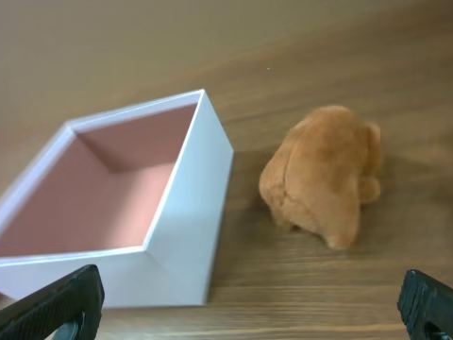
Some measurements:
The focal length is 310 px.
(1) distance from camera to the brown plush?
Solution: 8.7 inches.
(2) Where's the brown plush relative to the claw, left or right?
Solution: Right.
